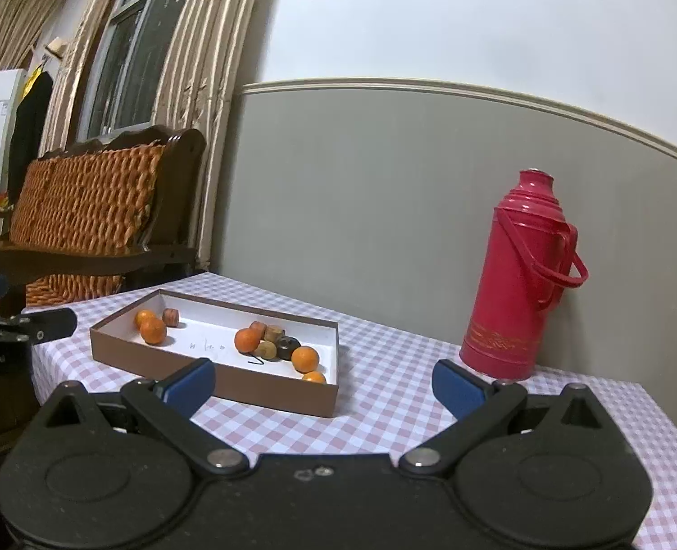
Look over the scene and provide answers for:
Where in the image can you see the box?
(221, 380)

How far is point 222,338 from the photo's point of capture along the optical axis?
50.8cm

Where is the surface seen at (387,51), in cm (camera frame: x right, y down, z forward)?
(13.0, -56.6, 70.7)

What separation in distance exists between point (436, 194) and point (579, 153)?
351mm

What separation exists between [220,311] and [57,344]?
28.5 cm

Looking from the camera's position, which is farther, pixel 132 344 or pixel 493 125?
pixel 493 125

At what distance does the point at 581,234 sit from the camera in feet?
1.86

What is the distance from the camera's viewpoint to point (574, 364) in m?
0.59

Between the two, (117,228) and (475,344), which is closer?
(475,344)

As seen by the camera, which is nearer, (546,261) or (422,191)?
(546,261)

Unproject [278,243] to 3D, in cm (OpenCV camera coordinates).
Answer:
(-15.4, -8.1, 85.7)

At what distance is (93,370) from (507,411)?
0.44 metres

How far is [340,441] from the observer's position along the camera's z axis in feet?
1.07

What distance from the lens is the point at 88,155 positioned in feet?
3.21

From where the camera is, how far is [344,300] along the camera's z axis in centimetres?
79.9

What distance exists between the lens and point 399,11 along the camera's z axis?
0.68 metres

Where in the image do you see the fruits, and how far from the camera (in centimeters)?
(245,340), 46.9 centimeters

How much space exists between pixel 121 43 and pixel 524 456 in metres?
2.48

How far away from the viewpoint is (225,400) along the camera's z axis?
0.36 metres
